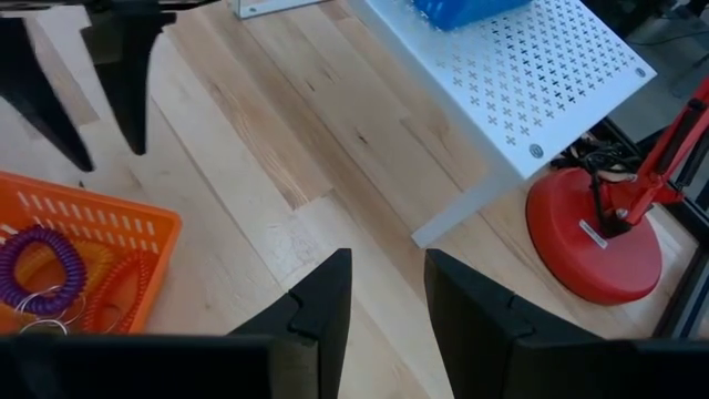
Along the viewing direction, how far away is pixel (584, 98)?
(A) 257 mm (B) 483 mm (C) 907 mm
(A) 257 mm
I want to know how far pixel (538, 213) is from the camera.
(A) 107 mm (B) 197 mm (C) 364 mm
(C) 364 mm
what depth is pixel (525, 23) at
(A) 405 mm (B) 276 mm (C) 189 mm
(B) 276 mm
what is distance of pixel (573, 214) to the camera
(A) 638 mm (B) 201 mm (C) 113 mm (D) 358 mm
(D) 358 mm
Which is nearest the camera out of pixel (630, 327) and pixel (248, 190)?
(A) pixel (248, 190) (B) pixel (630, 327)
(A) pixel (248, 190)
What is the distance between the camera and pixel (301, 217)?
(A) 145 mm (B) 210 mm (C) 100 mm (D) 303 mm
(D) 303 mm
